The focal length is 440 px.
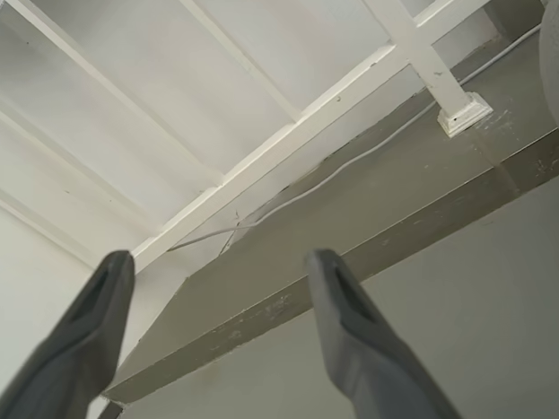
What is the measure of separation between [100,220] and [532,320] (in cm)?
85.9

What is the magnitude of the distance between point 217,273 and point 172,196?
0.253 m

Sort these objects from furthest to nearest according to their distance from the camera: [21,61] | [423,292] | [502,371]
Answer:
[21,61], [423,292], [502,371]

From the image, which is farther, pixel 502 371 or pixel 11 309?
pixel 11 309

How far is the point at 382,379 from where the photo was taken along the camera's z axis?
7.9 centimetres

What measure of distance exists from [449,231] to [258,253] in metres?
0.385

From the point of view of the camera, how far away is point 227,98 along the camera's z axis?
100.9cm

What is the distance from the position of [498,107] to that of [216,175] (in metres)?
0.477

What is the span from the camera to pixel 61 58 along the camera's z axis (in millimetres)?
933

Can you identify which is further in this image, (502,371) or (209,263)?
(209,263)

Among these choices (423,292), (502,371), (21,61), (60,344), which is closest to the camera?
(60,344)

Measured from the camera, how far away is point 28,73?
916mm

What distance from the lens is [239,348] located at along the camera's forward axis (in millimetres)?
907

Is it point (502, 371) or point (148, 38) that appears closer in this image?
point (502, 371)

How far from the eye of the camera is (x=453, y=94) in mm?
761

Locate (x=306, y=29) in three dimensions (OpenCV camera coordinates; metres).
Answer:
(0.053, -0.369, 0.937)

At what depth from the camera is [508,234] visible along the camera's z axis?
0.677m

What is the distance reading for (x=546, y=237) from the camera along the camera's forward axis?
0.636 metres

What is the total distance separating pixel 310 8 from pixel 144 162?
515 mm

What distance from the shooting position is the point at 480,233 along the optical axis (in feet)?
2.327

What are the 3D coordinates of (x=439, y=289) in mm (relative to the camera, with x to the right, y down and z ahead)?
(233, 119, 691)

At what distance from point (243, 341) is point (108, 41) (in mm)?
705

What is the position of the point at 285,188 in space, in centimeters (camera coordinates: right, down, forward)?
(1.4, -4.9, 108.6)
